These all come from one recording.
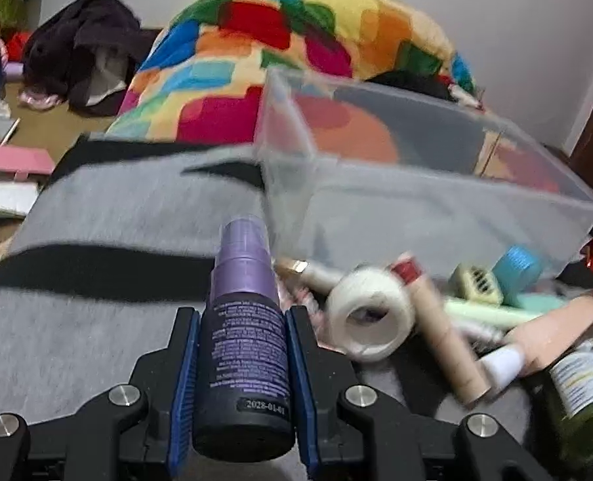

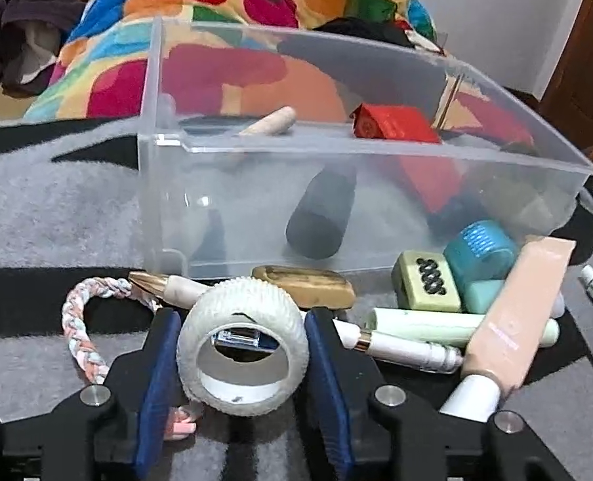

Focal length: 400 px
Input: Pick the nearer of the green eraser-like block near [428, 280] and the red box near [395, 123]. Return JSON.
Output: {"result": "green eraser-like block"}
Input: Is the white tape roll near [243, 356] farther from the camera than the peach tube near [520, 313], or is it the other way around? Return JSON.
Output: {"result": "peach tube"}
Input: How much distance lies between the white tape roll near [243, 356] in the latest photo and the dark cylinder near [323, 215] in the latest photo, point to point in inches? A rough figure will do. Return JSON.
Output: {"result_in": 3}
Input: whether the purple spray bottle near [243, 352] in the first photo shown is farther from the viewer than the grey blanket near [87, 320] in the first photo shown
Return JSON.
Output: {"result": false}
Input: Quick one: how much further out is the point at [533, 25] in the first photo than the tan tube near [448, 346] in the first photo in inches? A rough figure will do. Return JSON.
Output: {"result_in": 58}
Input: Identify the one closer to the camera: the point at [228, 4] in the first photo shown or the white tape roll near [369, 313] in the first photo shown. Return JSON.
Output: {"result": "white tape roll near [369, 313] in the first photo shown"}
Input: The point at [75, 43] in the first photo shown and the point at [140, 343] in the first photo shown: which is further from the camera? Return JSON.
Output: {"result": "point at [75, 43] in the first photo shown"}
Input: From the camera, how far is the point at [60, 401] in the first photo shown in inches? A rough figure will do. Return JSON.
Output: {"result_in": 5}
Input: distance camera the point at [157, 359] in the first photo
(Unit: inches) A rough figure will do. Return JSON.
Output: {"result_in": 3}
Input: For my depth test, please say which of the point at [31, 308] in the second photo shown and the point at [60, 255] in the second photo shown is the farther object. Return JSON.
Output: {"result": "point at [60, 255] in the second photo shown"}
